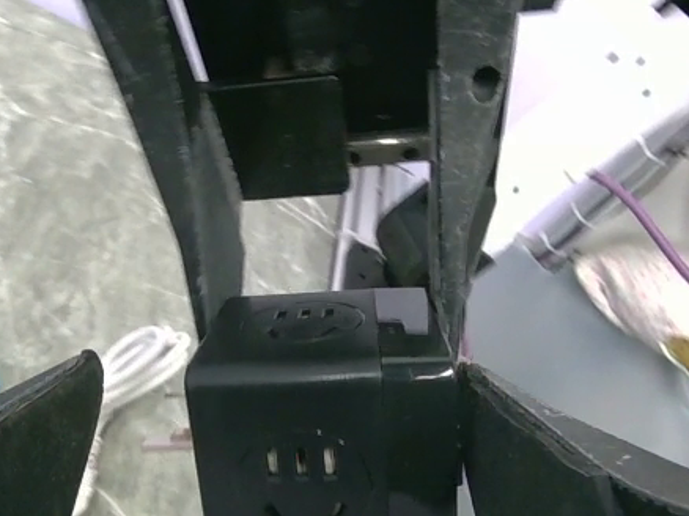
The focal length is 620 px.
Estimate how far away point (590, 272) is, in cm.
79.7
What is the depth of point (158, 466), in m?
0.40
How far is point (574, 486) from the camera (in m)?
0.08
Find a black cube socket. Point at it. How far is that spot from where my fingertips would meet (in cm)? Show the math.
Where the fingertips would meet: at (275, 373), depth ≈ 14.9 cm
Black cube socket: at (321, 394), depth ≈ 13.2 cm
Ahead = object depth - fingertip depth = 13.2 - 14.9 = -1.7 cm
Right of the fingertips ≈ 1.1 cm
Down from the fingertips ≈ 0.2 cm
Distance = √(ahead² + right² + down²) = √((-1.7)² + 1.1² + 0.2²) = 2.0 cm
